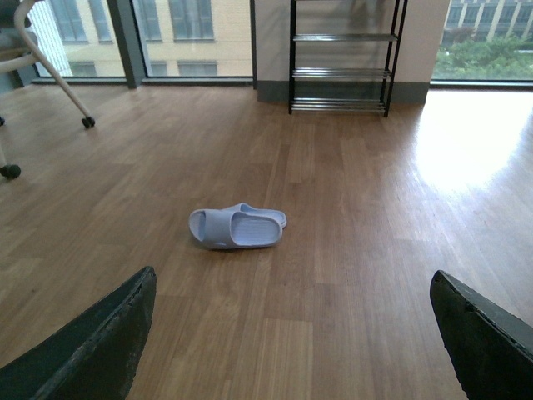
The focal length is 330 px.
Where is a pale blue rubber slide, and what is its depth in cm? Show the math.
Position in the image: (217, 228)
Edge pixels: (190, 229), (281, 229)
Apparent size = 281 - 190 = 91 px
True size ≈ 23.0 cm
Distance from the camera = focal length × true size / apparent size = 330 × 23.0 / 91 = 83.4 cm
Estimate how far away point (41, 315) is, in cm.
67.7
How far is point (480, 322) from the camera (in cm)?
7.7
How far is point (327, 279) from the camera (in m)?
0.757
